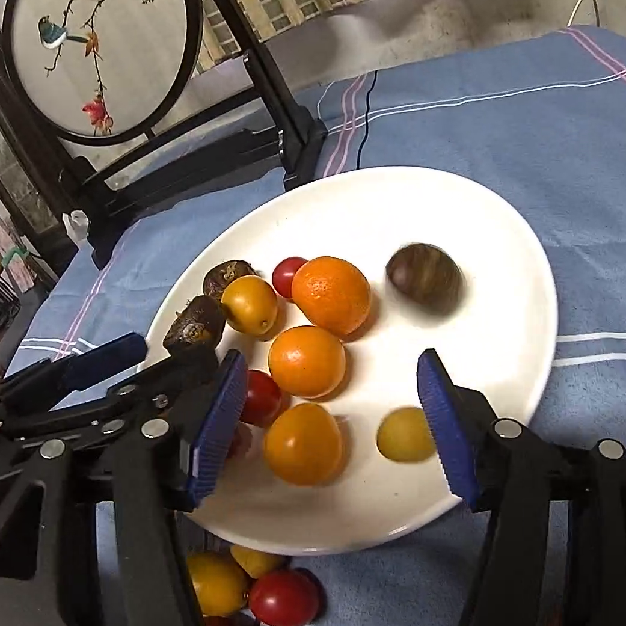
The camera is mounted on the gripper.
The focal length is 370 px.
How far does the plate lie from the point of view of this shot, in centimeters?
16.3 cm
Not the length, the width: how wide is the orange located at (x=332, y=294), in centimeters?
4.4 cm
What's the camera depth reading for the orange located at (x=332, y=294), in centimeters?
18.8 cm
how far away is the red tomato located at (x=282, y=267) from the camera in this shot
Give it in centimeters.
23.8 cm
